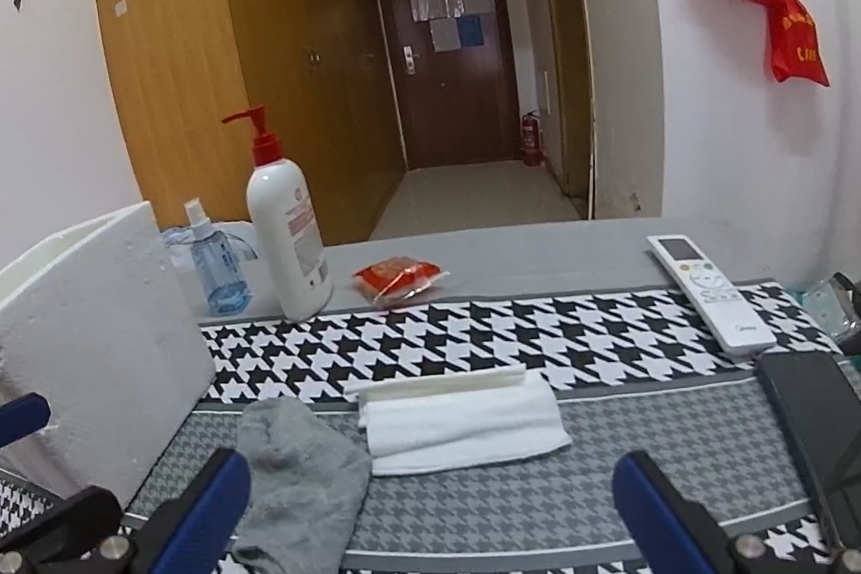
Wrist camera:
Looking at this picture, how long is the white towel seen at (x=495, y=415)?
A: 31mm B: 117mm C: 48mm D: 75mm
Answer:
B: 117mm
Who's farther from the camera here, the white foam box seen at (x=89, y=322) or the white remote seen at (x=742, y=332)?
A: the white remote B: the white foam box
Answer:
A: the white remote
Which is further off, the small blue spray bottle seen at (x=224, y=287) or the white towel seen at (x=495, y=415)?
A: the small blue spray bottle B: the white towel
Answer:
A: the small blue spray bottle
